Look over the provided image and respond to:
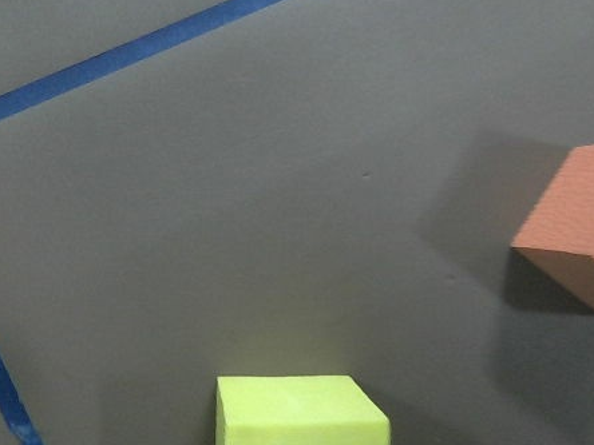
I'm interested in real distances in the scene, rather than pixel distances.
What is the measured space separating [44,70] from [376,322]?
0.564 feet

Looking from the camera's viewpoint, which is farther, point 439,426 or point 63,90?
point 439,426

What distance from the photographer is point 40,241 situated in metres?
0.244

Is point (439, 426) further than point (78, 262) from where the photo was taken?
Yes

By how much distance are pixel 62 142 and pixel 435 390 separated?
0.614ft

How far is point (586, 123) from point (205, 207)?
17.1cm

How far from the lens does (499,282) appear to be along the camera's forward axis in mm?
275

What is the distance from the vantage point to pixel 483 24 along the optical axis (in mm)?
273

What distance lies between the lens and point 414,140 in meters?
0.269

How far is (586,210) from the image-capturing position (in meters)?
0.249

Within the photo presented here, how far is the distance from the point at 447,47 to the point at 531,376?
14.8 centimetres

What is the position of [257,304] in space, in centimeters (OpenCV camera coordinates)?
(-1.6, 3.4, 25.8)

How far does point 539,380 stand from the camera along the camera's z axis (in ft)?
0.914

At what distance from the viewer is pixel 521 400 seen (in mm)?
278

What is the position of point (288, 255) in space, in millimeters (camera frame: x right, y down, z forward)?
(-4, 14, 260)

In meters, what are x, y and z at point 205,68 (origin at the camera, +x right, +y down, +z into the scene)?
(-0.038, -0.064, 0.255)

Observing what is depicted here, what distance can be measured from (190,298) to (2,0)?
14.2cm

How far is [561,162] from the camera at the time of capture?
27.8 cm

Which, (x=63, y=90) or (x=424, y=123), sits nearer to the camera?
(x=63, y=90)

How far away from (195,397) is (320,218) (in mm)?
89

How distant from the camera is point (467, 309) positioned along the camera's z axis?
27.3cm
